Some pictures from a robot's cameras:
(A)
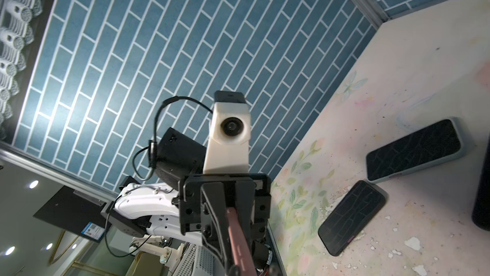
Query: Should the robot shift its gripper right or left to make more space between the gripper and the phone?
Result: left
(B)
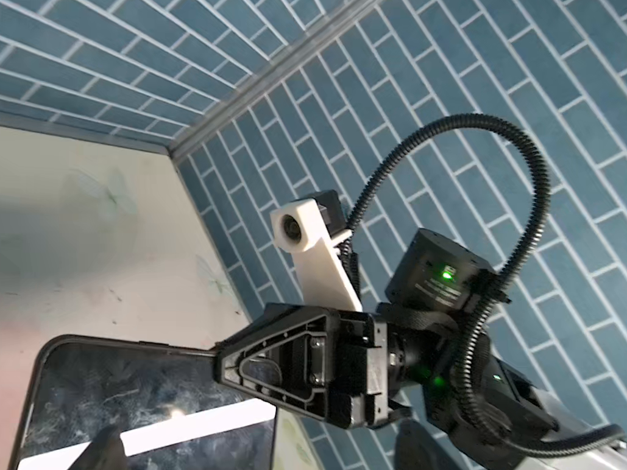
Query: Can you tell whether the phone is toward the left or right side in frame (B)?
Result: left
